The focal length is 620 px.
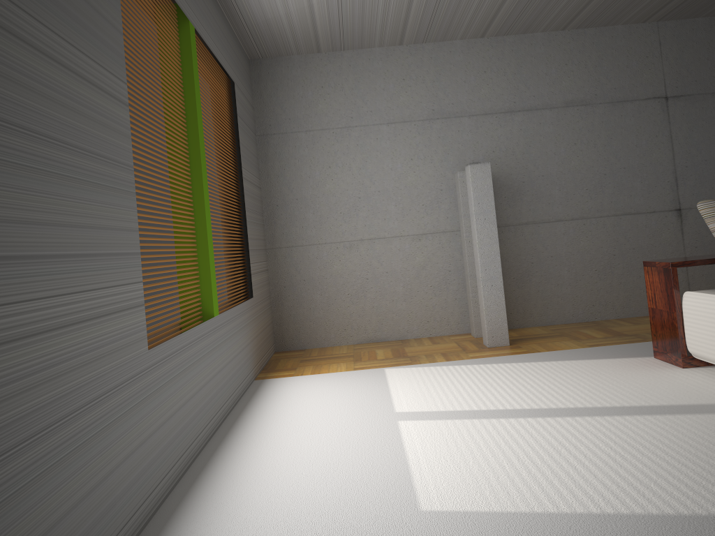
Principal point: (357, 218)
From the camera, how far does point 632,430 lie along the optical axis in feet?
9.94

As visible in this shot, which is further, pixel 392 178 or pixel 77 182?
pixel 392 178

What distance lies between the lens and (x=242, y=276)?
628 cm

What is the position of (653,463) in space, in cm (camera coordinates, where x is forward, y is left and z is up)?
(260, -125, -103)

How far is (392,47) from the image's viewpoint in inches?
262

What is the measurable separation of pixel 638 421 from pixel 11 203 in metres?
3.00

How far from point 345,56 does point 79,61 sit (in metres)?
4.66

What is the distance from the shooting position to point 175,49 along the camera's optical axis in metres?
4.01

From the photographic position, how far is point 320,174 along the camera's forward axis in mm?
6601

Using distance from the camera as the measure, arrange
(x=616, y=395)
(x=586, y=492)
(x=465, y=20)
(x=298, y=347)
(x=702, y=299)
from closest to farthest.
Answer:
1. (x=586, y=492)
2. (x=616, y=395)
3. (x=702, y=299)
4. (x=465, y=20)
5. (x=298, y=347)

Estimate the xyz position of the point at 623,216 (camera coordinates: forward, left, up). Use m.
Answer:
(6.60, -2.85, 0.02)

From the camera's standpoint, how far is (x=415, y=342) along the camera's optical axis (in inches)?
247

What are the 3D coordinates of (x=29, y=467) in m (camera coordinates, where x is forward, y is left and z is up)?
(1.66, 0.88, -0.67)

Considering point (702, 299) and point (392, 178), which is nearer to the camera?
point (702, 299)

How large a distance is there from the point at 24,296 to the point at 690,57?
7005 mm

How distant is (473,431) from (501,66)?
4.50 meters

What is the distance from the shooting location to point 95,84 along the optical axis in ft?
7.75

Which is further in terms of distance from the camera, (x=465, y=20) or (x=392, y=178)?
(x=392, y=178)

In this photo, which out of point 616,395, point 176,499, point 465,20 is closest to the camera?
point 176,499

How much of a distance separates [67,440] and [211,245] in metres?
2.21

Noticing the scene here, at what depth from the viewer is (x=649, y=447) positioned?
9.11ft

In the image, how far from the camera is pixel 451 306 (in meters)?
6.54

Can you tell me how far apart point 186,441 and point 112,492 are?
94cm
